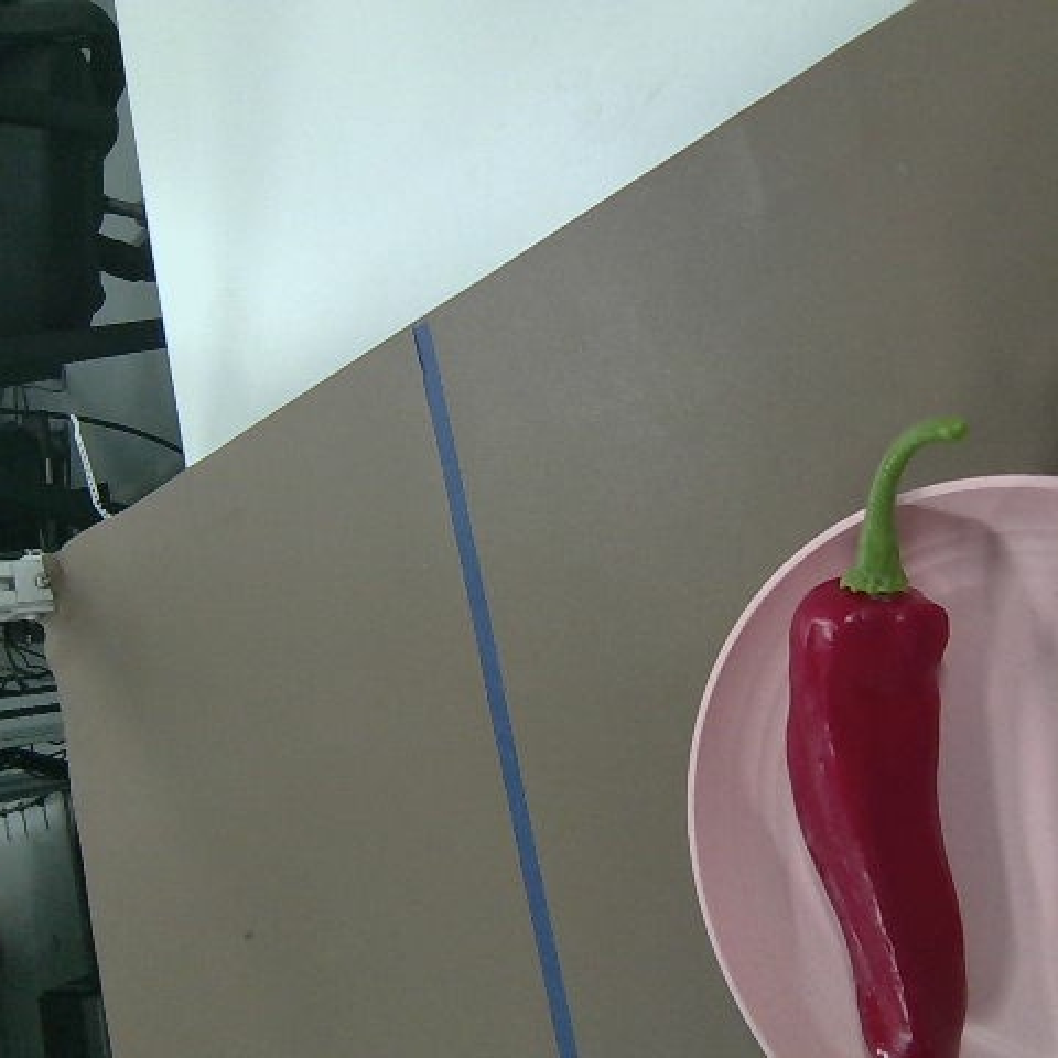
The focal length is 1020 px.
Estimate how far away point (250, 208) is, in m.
0.697
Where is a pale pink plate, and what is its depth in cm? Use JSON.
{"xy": [995, 545], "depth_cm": 28.0}
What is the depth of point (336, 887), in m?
0.488
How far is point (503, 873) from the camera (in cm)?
41.7
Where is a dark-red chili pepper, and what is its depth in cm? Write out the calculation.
Location: (869, 633)
Edge pixels: (787, 739), (937, 738)
Size in pixels = sqrt((937 - 787)^2 + (739 - 738)^2) = 150 px
Real size ≈ 4.1 cm
Depth = focal length * real size / size in pixels = 1020 * 4.1 / 150 = 27.9 cm
